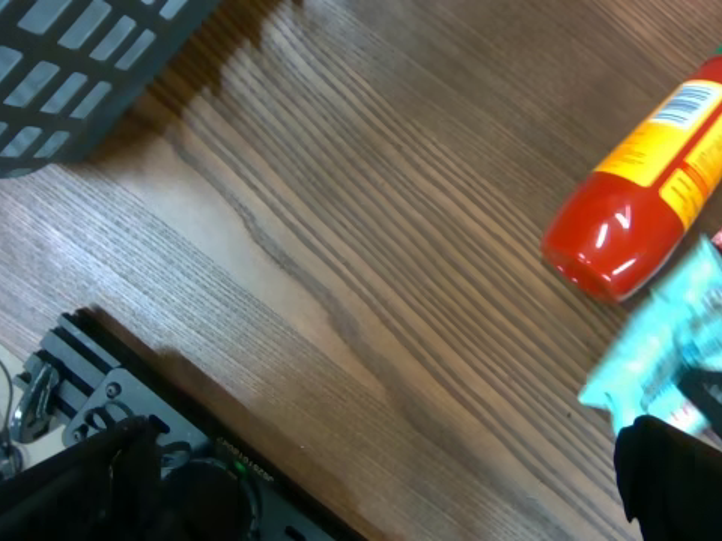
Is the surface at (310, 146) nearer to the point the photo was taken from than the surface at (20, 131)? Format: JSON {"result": false}
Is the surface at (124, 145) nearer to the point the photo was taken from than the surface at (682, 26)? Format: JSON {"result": false}
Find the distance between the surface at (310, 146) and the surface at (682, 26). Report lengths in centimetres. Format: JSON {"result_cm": 23.8}
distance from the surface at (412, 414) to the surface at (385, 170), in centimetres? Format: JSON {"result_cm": 16.0}
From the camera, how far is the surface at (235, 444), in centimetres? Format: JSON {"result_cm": 32.7}
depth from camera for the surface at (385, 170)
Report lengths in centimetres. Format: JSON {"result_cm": 30.8}
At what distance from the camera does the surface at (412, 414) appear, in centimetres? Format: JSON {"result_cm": 32.1}
